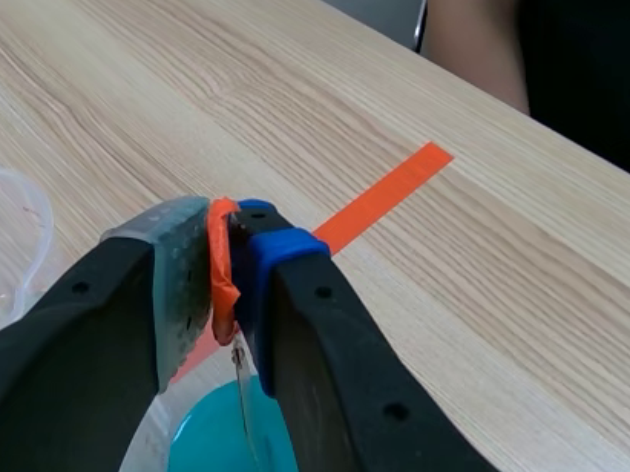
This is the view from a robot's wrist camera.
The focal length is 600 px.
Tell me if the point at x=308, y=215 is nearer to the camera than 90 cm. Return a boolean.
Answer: True
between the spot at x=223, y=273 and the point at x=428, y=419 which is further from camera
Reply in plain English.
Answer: Between the spot at x=223, y=273 and the point at x=428, y=419, the more distant from the lens is the spot at x=223, y=273.
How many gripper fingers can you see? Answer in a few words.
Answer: Two fingers
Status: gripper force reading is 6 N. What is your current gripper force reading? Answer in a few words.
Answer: 6 N
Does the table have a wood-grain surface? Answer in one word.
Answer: Yes
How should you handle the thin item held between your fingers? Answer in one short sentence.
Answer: Keep a gentle, steady grip so it doesn't slip or bend.
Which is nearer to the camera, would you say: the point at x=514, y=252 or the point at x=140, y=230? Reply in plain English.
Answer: The point at x=514, y=252 and the point at x=140, y=230 differ in depth, and the closer of them is the point at x=140, y=230.
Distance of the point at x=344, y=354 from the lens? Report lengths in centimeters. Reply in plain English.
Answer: Seen from the camera, the point at x=344, y=354 lies at a depth of 7.6 cm.
